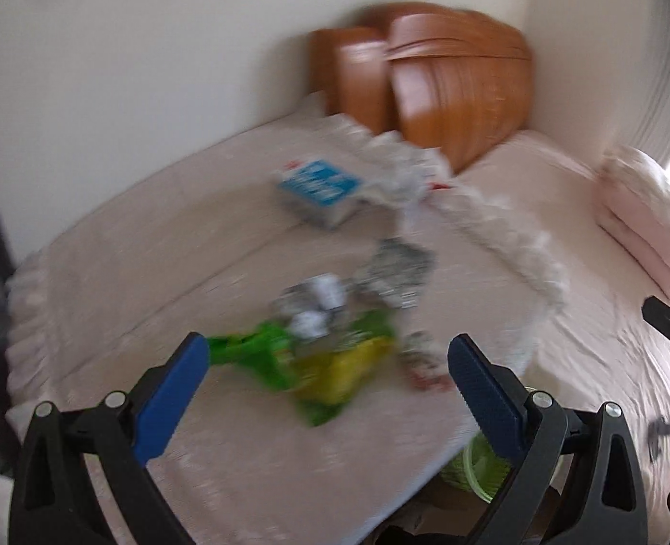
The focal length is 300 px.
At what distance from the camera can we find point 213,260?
336 millimetres

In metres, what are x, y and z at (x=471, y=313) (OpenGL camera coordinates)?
(0.151, -0.047, -0.301)

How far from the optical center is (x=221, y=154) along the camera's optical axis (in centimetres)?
47.6

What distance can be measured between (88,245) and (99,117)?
0.699ft

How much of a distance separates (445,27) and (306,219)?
0.711 m

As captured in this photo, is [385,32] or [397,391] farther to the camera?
[385,32]

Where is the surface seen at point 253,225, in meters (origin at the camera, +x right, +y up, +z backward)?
(-0.105, 0.061, -0.371)

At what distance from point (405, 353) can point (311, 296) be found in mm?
105

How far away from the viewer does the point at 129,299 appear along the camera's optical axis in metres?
0.297

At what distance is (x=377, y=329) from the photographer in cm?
25.9

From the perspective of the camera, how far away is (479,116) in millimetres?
825

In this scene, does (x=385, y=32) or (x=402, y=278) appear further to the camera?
(x=385, y=32)

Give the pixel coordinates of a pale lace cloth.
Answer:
(190, 282)

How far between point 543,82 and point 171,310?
195.2cm

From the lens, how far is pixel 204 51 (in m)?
0.368

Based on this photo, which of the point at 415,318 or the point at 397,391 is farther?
the point at 415,318

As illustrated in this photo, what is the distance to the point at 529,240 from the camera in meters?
0.350

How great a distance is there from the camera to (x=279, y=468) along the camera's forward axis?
0.208 metres
